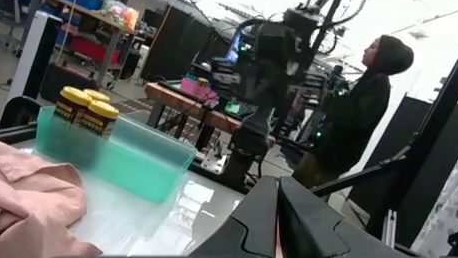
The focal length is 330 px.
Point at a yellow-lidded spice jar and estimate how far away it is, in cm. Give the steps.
Pixel: (74, 100)
Opposite edges: (64, 119), (79, 90)
Span in pixels = √((79 - 64)² + (119 - 90)²) = 33 px
True span ≈ 5.5 cm
Depth = focal length × true span / span in pixels = 330 × 5.5 / 33 = 55.0 cm
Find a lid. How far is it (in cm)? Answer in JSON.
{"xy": [99, 97], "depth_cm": 58.2}
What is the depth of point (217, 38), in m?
3.424
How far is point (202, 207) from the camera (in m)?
0.609
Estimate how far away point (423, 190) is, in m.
3.168
